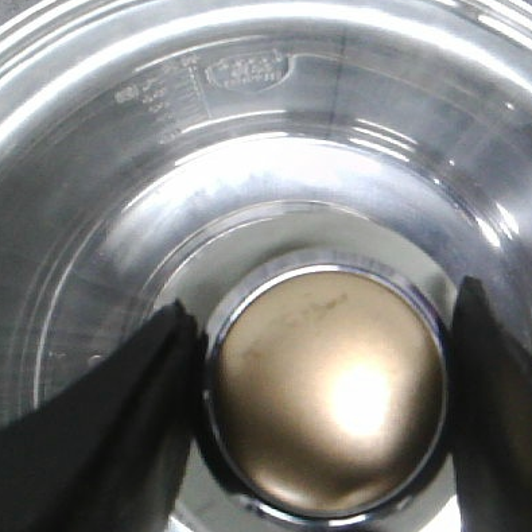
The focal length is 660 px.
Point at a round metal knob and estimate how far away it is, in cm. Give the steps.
Location: (327, 391)
Edge pixels: (317, 522), (334, 252)
Size in pixels = √((334 − 317)² + (522 − 252)²) = 271 px
Actual size ≈ 4.2 cm
Depth = focal length × actual size / size in pixels = 660 × 4.2 / 271 = 10.2 cm
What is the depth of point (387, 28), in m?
0.190
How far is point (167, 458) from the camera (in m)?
0.099
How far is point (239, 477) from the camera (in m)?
0.103
